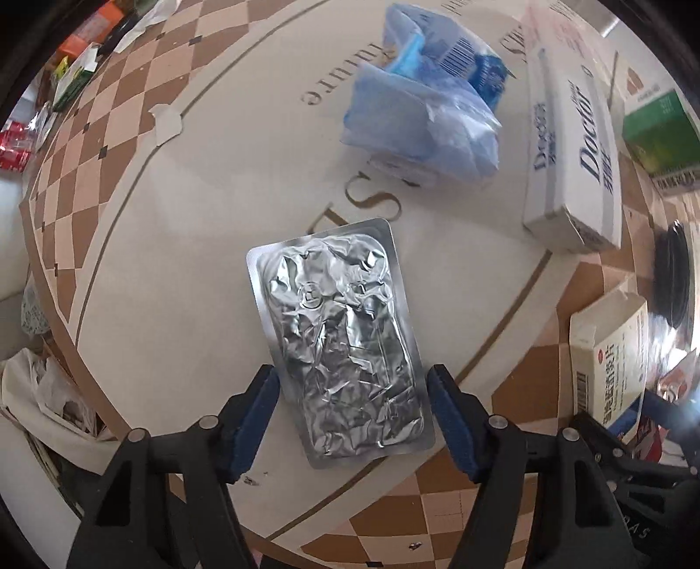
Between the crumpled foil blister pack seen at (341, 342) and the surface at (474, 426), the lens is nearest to the surface at (474, 426).
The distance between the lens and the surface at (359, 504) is 0.127 metres.
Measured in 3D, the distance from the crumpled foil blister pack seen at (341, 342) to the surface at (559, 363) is 0.122 metres.
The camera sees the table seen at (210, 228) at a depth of 0.117 metres.
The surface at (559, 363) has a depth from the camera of 0.116 metres.
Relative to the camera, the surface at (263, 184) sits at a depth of 0.114 metres.
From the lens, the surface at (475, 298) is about 0.115 metres away.
